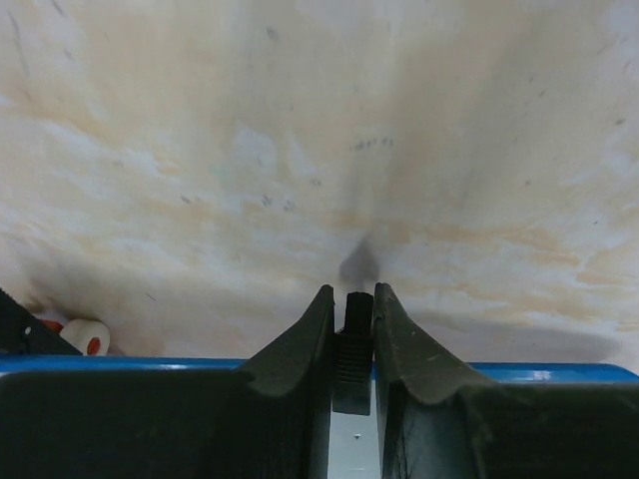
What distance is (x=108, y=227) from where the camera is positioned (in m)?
0.17

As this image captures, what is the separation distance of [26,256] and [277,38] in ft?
0.58

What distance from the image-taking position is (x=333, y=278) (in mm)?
165

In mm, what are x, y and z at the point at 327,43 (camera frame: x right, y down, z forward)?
(2, -42, 91)

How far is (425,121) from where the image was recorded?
100 mm

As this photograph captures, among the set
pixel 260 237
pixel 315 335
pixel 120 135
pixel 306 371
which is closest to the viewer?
pixel 306 371

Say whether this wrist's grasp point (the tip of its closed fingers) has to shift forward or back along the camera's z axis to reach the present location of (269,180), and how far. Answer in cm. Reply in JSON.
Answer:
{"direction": "back", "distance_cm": 1.9}

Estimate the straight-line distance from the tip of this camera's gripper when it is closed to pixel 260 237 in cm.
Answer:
3.9

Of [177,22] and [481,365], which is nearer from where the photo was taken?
[177,22]

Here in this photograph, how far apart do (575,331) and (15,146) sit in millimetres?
205

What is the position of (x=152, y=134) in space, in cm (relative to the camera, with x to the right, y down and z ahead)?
(-4.7, -3.0, 12.5)

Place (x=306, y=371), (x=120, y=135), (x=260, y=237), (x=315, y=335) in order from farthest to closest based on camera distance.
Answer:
(x=260, y=237) > (x=120, y=135) > (x=315, y=335) > (x=306, y=371)

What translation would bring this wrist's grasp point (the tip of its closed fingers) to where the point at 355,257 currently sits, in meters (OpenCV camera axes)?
(0.000, -0.013, 0.002)

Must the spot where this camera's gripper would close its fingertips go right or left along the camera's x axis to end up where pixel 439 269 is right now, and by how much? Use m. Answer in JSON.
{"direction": "right", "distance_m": 0.028}

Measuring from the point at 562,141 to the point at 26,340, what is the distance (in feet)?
0.68

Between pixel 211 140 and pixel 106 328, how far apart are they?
183mm

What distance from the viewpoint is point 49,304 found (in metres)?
0.25

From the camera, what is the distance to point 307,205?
13.4 cm

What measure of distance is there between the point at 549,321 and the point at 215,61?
14.3cm

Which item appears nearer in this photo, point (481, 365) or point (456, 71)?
point (456, 71)

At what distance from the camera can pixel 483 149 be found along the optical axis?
10.3 cm

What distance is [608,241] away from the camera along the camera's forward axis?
117mm

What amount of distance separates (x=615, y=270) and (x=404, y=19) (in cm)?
10.1

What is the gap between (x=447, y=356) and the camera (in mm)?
85

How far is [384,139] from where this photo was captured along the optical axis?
108mm

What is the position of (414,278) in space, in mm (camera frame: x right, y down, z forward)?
(34, 14, 153)
